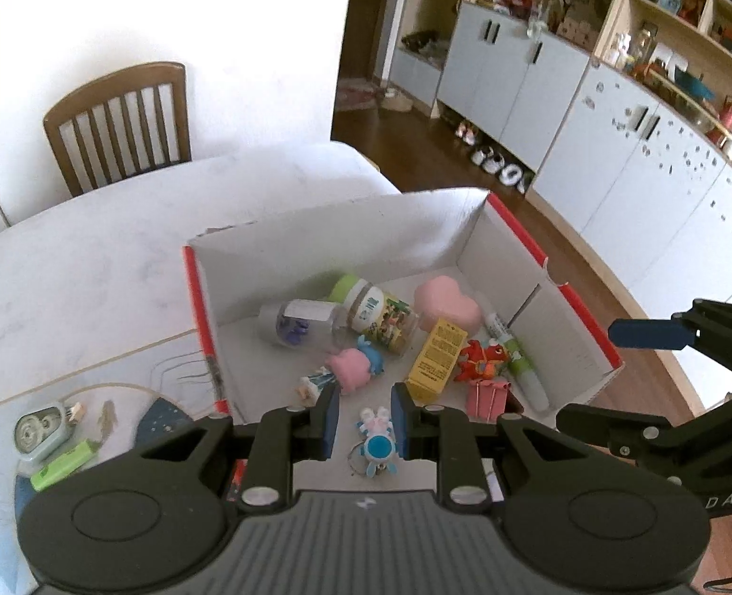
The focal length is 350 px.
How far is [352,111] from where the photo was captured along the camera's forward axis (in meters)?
2.313

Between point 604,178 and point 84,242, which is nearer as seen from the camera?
point 84,242

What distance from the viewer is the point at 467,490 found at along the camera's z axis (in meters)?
0.059

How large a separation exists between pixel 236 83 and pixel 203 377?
1035 millimetres

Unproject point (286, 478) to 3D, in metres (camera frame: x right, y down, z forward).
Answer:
(-0.016, 0.037, 0.065)

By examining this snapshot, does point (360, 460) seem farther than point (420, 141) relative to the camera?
No

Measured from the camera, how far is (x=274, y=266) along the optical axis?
28.9 cm

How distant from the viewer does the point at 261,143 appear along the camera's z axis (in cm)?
117.0

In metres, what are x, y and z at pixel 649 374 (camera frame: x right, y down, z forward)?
(1.386, 0.363, 1.293)

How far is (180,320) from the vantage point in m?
0.312

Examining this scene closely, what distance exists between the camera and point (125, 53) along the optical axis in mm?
647

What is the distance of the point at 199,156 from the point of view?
1071 mm

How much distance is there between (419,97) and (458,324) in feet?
8.626

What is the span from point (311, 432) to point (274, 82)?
1.210 m

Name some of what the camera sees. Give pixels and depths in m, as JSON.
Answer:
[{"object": "box", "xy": [582, 309], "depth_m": 0.255}, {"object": "yellow carton", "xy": [436, 360], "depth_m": 0.291}]

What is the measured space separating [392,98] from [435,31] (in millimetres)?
760

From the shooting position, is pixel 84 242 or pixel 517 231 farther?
pixel 84 242

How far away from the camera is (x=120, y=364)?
0.272 metres
